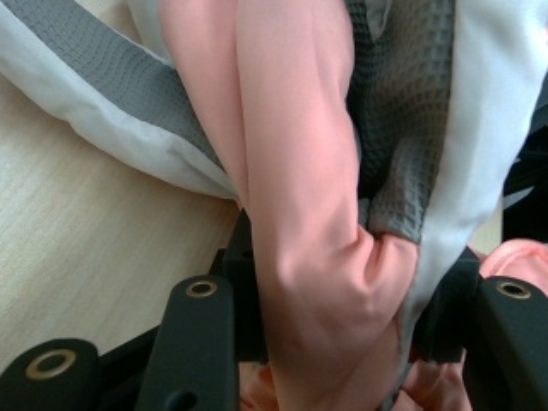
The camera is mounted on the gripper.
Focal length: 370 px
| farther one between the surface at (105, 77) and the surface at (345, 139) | surface at (105, 77) |
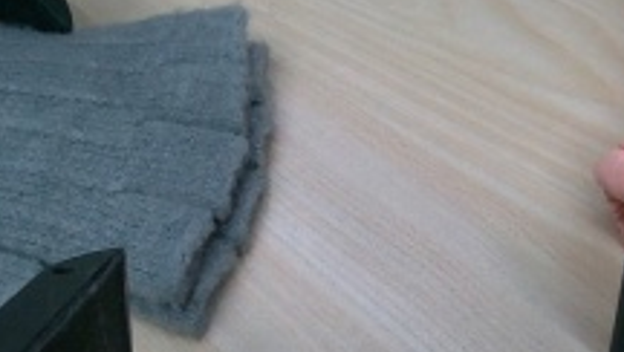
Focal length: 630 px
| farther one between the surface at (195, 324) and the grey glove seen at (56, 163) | grey glove seen at (56, 163) |
